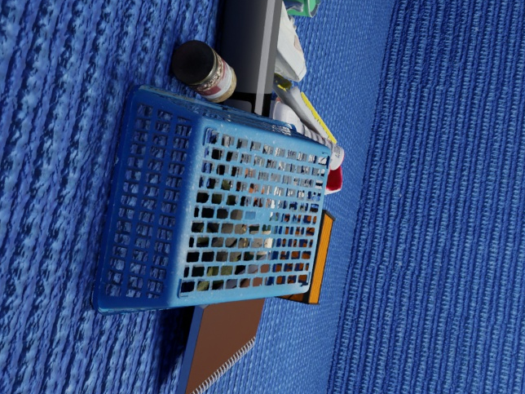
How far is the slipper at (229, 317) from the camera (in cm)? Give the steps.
Opposite edges: (238, 221), (227, 365)
True size across the view: about 22.6 cm
Size in the image = sqrt((238 - 227)^2 + (365 - 221)^2) = 144 px
Focal length: about 750 px
Depth = focal length * true size / size in the image = 750 * 22.6 / 144 = 117.7 cm
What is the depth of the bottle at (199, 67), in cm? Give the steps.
Opposite edges: (174, 50), (234, 90)
True size across the view: about 9.3 cm
Size in the image = sqrt((234 - 174)^2 + (90 - 50)^2) = 72 px
Depth = focal length * true size / size in the image = 750 * 9.3 / 72 = 96.9 cm
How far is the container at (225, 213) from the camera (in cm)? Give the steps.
Opposite edges: (109, 197), (324, 197)
True size across the view: about 26.6 cm
Size in the image = 324 - 109 = 215 px
Depth = focal length * true size / size in the image = 750 * 26.6 / 215 = 92.8 cm
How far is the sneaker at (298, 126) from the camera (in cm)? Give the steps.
Opposite edges: (277, 98), (341, 190)
True size across the view: about 18.5 cm
Size in the image = sqrt((341 - 277)^2 + (190 - 98)^2) = 112 px
Depth = focal length * true size / size in the image = 750 * 18.5 / 112 = 123.9 cm
